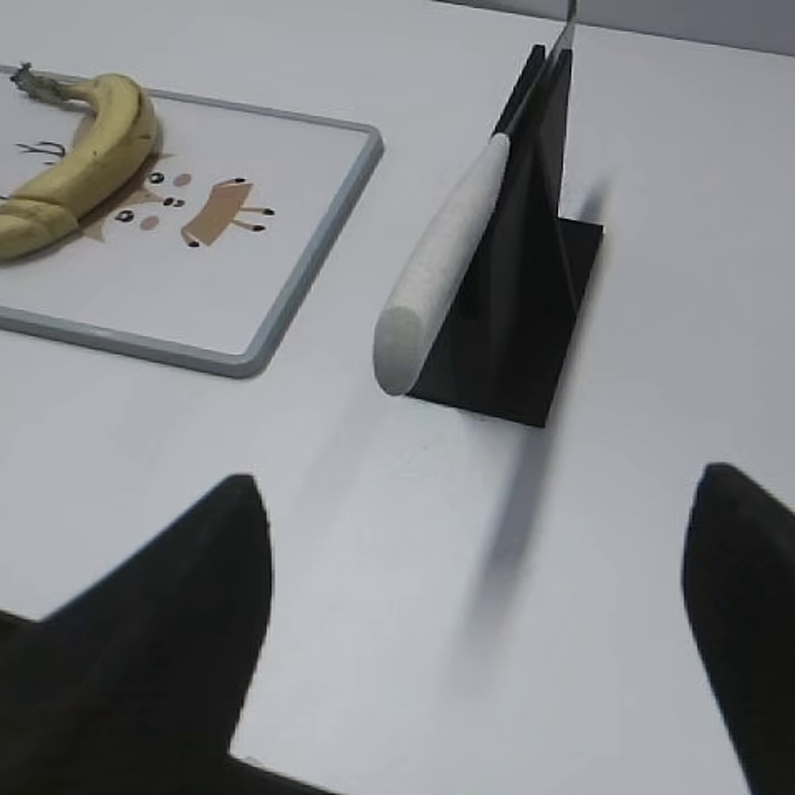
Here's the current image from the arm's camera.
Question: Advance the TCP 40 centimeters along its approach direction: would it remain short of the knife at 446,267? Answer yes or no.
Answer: No.

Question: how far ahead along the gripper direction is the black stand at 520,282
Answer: 31 centimeters.

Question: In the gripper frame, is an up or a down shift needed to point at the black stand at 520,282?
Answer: Down.

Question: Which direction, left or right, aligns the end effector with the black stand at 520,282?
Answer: Right.

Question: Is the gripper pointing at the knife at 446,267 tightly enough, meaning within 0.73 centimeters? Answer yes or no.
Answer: No.

